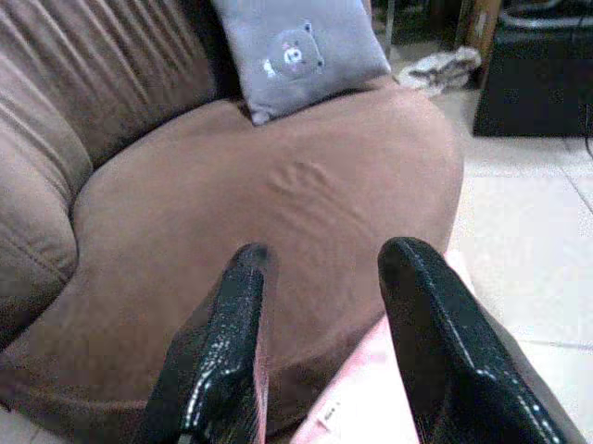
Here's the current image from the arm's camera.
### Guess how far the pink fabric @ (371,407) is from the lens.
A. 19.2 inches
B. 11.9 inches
B.

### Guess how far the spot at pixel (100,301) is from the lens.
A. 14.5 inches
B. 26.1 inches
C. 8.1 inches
A.

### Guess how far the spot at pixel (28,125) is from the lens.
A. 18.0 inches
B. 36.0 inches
A.

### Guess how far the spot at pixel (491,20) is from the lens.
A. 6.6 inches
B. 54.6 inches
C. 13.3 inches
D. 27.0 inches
B.

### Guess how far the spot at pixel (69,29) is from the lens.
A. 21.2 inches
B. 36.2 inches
A.

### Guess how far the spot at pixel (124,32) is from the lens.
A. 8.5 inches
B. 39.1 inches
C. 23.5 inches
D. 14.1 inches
C.

